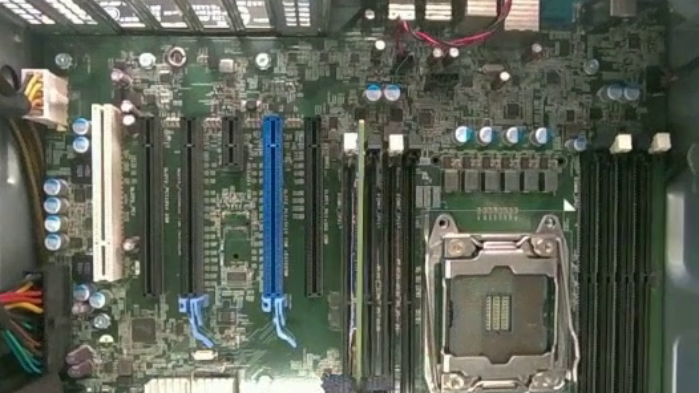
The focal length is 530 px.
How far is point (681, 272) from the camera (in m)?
0.270
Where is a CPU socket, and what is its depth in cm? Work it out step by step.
Position in the image: (499, 310)
Edge pixels: (500, 234), (500, 392)
Span in pixels = 392 − 234 = 158 px
Physical span ≈ 8.2 cm
Depth = focal length × physical span ÷ span in pixels = 530 × 8.2 ÷ 158 = 27.5 cm
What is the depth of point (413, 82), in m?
0.269
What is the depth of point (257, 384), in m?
0.270
